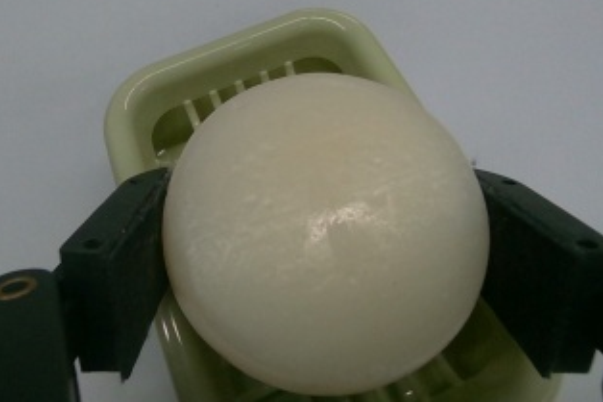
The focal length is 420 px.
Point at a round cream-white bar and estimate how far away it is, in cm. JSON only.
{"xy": [325, 224], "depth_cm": 6.9}
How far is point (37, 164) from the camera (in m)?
0.150
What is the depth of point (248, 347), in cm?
6.8
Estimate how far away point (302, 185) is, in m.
0.072
